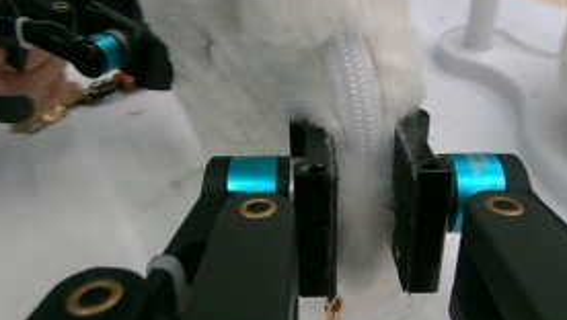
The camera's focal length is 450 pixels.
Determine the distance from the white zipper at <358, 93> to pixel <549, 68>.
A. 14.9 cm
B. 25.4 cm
B. 25.4 cm
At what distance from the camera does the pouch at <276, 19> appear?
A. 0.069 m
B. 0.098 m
B. 0.098 m
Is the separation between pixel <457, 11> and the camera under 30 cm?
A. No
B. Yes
A. No
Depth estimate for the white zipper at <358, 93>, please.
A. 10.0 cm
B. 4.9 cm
A. 10.0 cm
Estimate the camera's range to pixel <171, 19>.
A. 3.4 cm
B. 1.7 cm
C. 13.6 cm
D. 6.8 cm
C. 13.6 cm
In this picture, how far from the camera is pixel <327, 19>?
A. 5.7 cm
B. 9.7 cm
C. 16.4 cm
B. 9.7 cm
